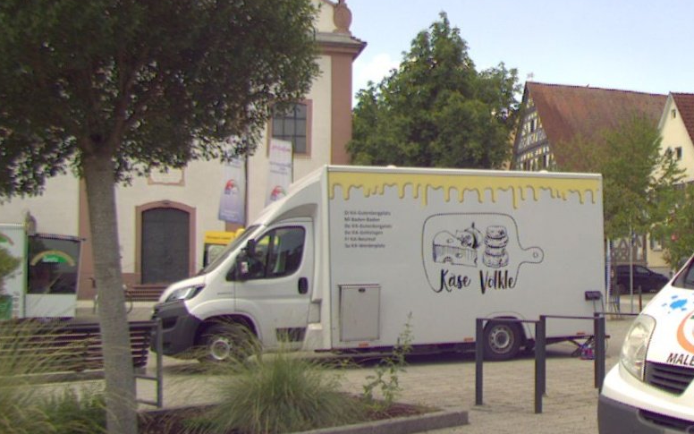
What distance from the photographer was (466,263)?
12.9 metres

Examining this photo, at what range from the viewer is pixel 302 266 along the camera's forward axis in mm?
12570

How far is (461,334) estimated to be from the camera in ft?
42.1

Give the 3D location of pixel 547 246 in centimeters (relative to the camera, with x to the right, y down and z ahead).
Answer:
(309, 43, 1332)

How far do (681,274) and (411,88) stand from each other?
35133mm

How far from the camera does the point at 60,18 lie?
5.37m

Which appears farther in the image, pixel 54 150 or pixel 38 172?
pixel 38 172

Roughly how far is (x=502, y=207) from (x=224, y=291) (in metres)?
4.18

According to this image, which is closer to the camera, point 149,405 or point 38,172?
point 38,172

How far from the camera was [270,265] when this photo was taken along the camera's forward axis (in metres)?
12.5

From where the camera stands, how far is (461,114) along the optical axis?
3705 cm

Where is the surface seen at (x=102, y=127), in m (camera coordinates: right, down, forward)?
(-1.67, -0.59, 6.58)

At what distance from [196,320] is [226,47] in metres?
6.36

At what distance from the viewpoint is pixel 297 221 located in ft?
41.6

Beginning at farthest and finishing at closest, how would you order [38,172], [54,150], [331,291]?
[331,291] → [38,172] → [54,150]

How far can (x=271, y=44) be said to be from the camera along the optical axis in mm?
6403

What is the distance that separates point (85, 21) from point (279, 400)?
309cm

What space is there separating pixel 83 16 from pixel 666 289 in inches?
149

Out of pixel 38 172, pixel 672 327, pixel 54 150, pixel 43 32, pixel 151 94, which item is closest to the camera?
pixel 672 327

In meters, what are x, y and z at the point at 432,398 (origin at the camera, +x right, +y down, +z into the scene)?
(0.85, 1.72, 8.67)

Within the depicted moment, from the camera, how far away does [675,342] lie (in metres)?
4.68

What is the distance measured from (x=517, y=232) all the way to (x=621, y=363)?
321 inches

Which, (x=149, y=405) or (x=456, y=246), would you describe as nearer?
(x=149, y=405)
